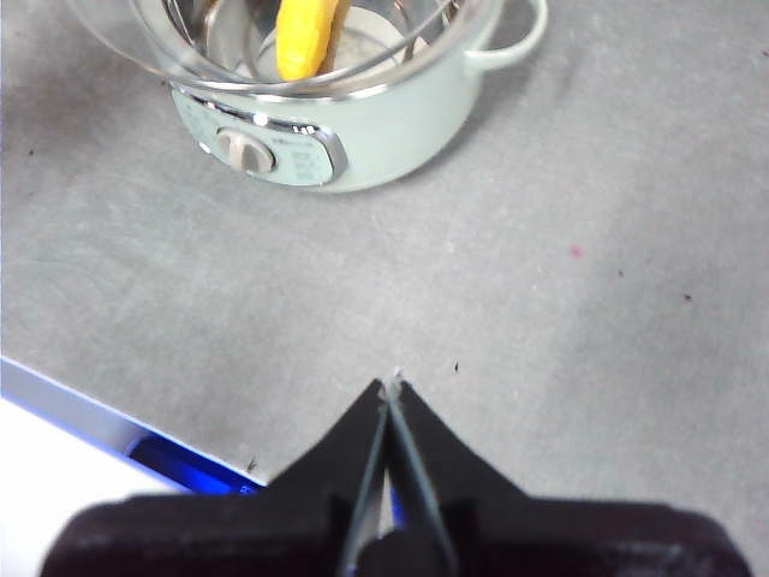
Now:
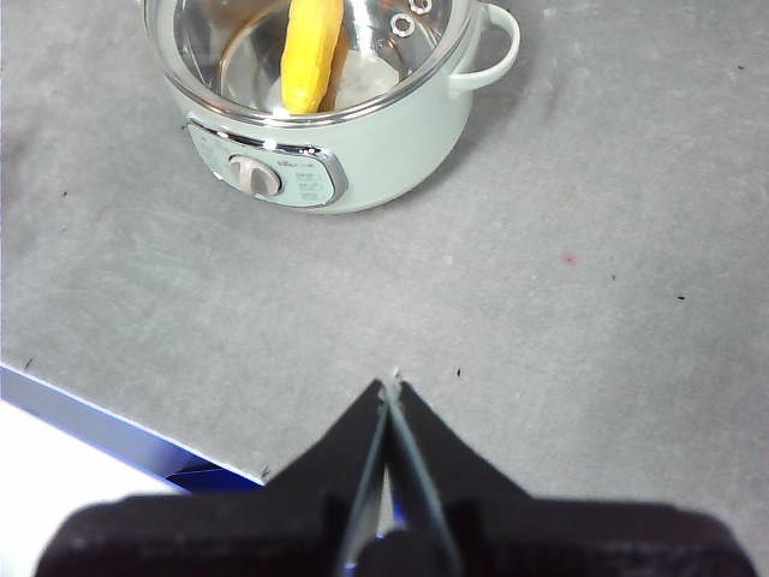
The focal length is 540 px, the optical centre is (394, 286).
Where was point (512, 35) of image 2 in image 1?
[537, 8]
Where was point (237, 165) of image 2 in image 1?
[226, 139]
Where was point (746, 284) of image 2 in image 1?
[754, 286]
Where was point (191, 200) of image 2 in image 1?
[173, 167]
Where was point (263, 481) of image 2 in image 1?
[254, 476]
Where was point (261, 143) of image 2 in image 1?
[252, 116]
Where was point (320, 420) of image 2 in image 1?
[310, 412]
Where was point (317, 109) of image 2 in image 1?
[315, 76]
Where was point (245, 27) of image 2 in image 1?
out of view
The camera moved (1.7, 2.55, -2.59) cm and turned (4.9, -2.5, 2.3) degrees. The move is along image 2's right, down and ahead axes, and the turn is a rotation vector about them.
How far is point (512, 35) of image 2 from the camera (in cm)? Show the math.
In image 1: (537, 8)
Lens distortion: small
Without the rotation = (537, 8) rotated by (-4.9, 2.5, -2.3) degrees = (546, 55)
Parallax in x = 546 - 512 = 34 px
Pixels from centre = 546 - 394 = 152 px
Depth = (focal length * move right - pixels from centre * move ahead) / parallax = (540 * 1.7 - 152 * (-2.59)) / 34 = (918 - (-393.68)) / 34 = 1311.68 / 34 = 38.6 cm
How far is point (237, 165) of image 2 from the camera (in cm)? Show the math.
In image 1: (226, 139)
Lens distortion: small
Without the rotation = (226, 139) rotated by (-4.9, 2.5, -2.3) degrees = (250, 195)
Parallax in y = 195 - 165 = 30 px
Pixels from centre = 195 - 286 = -91 px
Depth = (focal length * move down - pixels from centre * move ahead) / parallax = (540 * 2.55 - (-91) * (-2.59)) / 30 = (1377 - 235.69) / 30 = 1141.31 / 30 = 38.0 cm
